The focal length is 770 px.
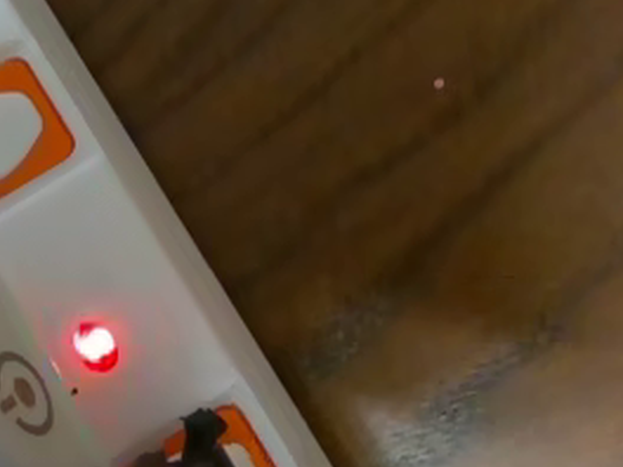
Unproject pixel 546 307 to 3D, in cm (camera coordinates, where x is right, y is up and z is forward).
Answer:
(3.2, -1.1, 11.8)

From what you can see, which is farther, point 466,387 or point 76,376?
point 466,387

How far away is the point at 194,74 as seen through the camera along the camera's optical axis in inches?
4.61

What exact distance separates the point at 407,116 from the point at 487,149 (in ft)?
0.039

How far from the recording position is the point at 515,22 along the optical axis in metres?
0.114

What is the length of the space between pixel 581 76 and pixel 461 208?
0.024 metres

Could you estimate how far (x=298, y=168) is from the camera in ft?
0.387

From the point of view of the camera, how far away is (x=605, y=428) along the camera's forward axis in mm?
120

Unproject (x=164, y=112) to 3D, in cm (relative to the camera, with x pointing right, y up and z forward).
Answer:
(-2.3, 1.9, 11.8)

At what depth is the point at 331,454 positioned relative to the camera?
0.122 meters

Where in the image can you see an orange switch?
(241,465)

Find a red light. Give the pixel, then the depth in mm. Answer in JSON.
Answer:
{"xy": [93, 345], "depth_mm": 99}

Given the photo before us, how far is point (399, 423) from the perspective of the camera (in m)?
0.121

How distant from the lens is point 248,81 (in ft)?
0.383

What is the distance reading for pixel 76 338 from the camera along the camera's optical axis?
99 mm

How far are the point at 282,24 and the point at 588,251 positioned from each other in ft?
0.177

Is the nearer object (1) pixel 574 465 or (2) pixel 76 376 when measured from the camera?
(2) pixel 76 376

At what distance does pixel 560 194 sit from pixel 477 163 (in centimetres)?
1.2
